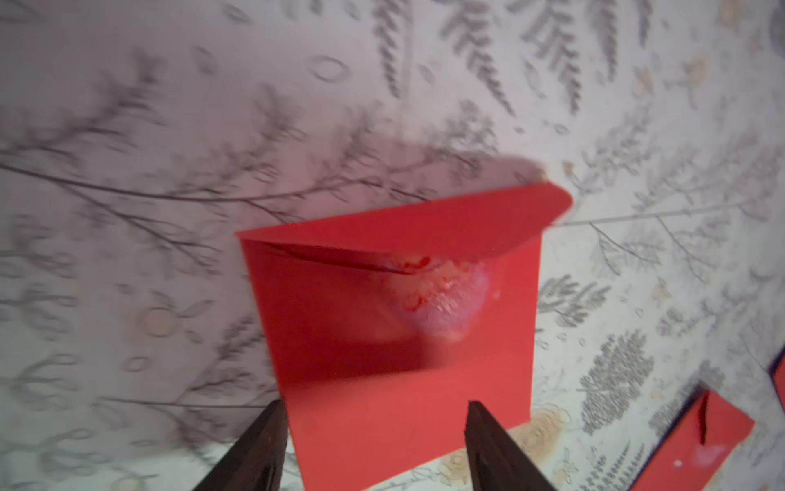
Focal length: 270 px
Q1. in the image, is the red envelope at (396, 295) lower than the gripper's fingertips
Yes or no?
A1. No

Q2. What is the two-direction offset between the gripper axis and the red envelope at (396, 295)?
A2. 0.005 m right; 0.034 m up

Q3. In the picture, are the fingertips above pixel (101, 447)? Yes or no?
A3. Yes

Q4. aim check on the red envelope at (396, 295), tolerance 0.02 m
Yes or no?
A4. No

